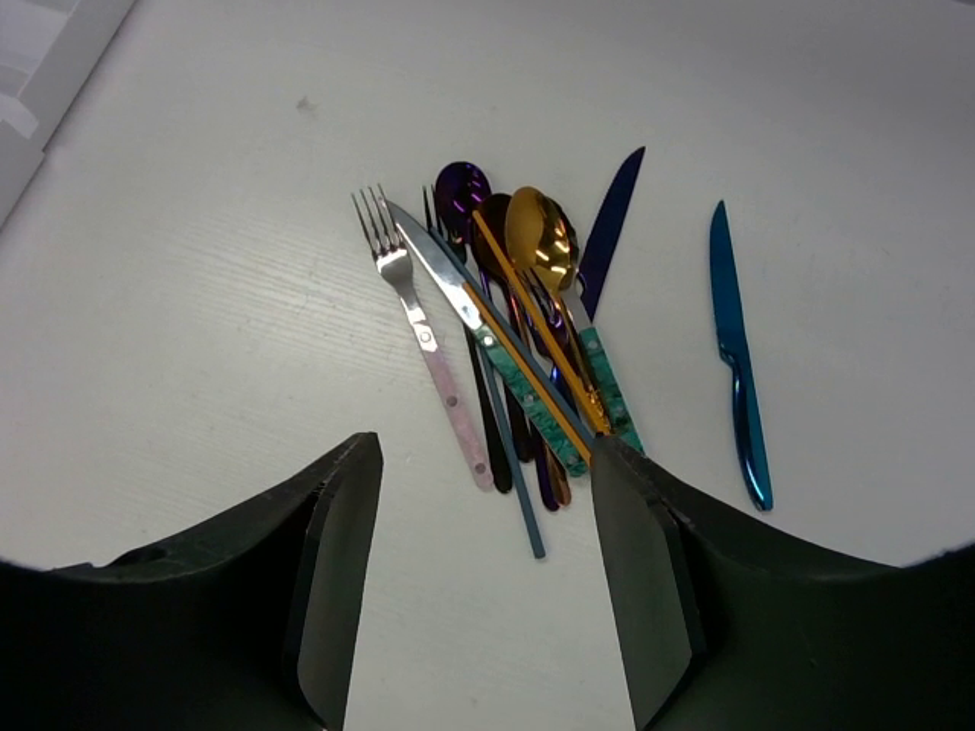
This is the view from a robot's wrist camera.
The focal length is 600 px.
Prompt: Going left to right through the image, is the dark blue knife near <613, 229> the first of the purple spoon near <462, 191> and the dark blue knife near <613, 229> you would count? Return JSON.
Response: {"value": "no"}

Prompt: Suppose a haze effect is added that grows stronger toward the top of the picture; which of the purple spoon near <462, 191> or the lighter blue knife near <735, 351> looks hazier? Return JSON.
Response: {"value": "the purple spoon"}

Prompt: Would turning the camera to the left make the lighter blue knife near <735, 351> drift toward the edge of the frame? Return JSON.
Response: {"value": "yes"}

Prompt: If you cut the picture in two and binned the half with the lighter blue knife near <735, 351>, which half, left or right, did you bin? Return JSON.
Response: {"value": "right"}

